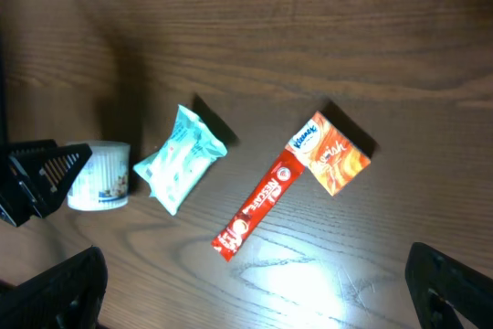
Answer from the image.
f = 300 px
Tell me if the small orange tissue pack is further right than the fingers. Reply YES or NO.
YES
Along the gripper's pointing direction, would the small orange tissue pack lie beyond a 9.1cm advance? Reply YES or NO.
YES
